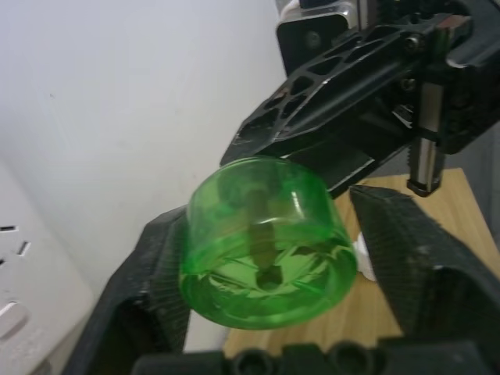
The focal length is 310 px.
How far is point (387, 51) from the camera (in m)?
0.093
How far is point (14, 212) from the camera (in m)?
0.184
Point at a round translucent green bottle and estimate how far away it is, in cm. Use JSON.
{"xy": [269, 261], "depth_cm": 8.1}
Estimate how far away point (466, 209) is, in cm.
41.7
